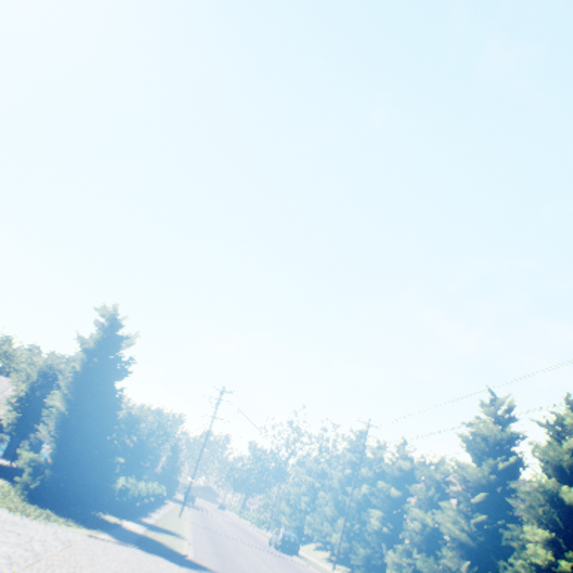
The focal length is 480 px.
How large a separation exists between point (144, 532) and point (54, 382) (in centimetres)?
1232

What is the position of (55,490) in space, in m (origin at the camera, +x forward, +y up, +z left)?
(19.23, -9.03, 10.15)

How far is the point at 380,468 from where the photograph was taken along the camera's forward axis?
38.1 metres

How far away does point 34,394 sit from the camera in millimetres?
26894

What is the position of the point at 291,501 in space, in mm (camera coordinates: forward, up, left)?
(61117, -29651, -702)

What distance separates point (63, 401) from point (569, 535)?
74.3ft

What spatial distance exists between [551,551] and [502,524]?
4415 millimetres

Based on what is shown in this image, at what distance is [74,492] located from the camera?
19.2 meters

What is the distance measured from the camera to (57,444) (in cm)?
2080

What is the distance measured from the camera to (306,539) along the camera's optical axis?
168ft

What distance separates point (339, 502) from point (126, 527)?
27.6 metres

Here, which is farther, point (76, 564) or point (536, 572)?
point (536, 572)

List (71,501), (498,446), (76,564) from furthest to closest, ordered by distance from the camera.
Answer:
(498,446)
(71,501)
(76,564)

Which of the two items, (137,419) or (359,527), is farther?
(359,527)

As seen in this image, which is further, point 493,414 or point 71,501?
point 493,414

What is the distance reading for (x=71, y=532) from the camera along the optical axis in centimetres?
1474

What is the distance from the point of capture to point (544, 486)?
18.2m

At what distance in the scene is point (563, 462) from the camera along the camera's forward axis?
735 inches

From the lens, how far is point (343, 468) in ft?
146

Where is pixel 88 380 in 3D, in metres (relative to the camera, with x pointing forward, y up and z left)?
(22.37, -4.76, 9.72)

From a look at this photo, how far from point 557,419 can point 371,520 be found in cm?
1680

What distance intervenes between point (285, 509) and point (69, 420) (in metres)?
44.6

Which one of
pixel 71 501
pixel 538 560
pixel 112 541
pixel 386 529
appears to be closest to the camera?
pixel 112 541
